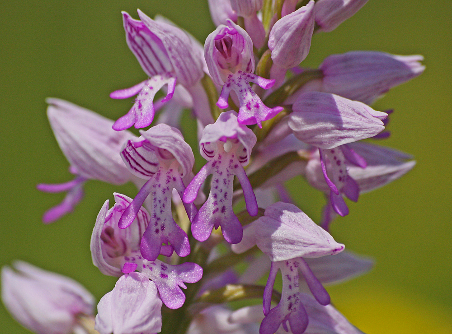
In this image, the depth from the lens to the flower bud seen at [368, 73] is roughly 0.11m.
